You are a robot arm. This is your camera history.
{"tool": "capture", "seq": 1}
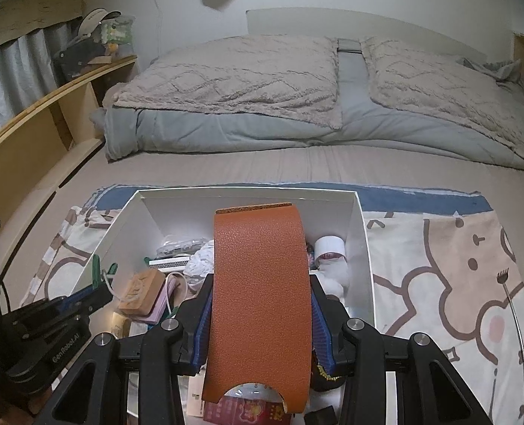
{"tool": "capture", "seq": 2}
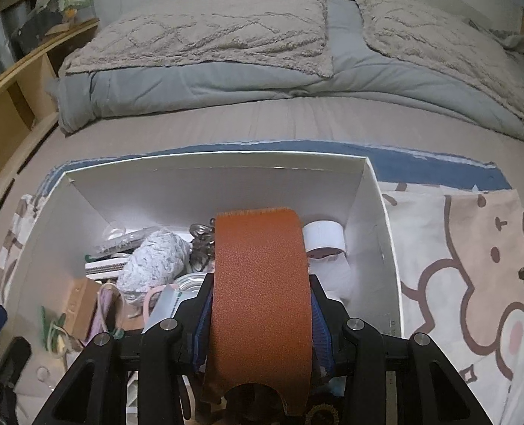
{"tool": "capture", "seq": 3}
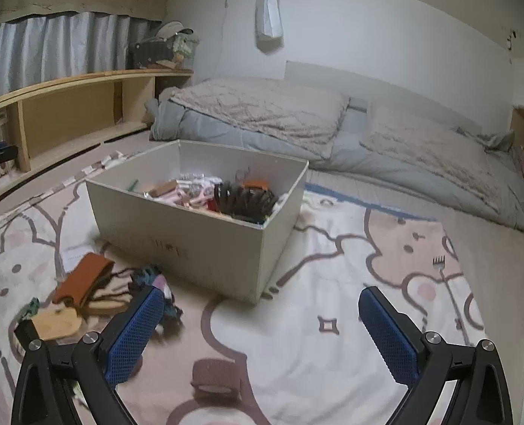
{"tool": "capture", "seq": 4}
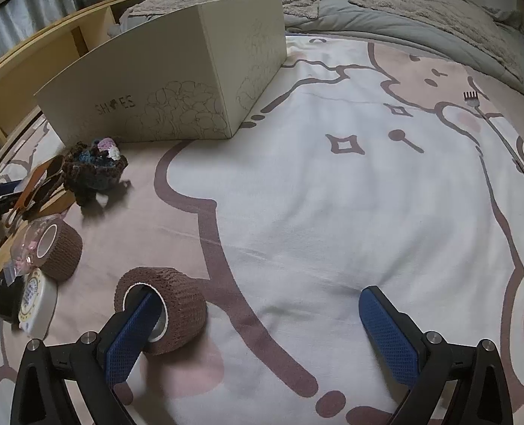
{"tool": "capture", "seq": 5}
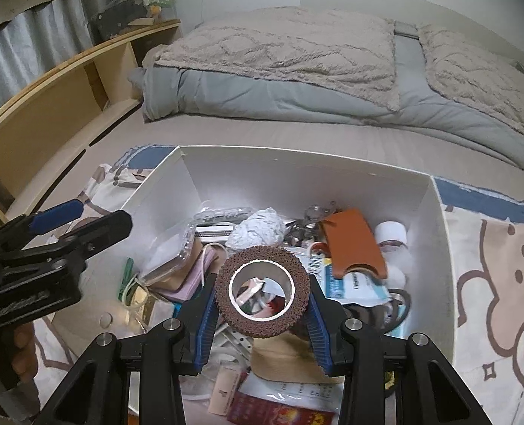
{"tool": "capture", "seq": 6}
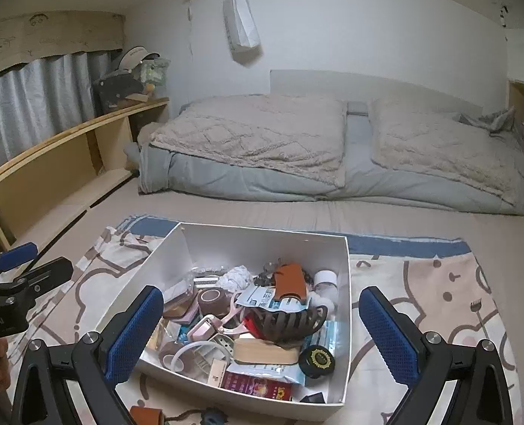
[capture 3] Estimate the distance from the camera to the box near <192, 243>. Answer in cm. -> 25.5 cm from the camera.
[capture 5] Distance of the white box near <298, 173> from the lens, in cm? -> Approximately 25.4 cm.
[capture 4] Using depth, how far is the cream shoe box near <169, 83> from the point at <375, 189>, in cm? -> Around 17.0 cm.
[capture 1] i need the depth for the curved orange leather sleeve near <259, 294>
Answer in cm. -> 9.5 cm.
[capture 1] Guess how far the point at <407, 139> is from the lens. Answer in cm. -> Its depth is about 54.5 cm.
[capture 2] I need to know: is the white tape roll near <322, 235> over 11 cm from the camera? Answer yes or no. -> Yes
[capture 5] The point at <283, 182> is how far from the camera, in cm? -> Depth: 27.0 cm.
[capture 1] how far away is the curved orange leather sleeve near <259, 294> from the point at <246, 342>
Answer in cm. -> About 2.2 cm apart.
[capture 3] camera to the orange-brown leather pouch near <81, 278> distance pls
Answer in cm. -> The orange-brown leather pouch near <81, 278> sits about 21.7 cm away.
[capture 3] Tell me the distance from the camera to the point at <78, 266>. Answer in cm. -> Approximately 23.7 cm.
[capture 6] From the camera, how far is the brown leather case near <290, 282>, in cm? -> Roughly 33.6 cm from the viewpoint.
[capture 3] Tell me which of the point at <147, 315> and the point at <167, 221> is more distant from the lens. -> That's the point at <167, 221>.
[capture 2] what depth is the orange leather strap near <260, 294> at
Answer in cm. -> I'd estimate 9.4 cm.
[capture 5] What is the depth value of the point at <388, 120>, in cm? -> Somewhere near 48.7 cm.
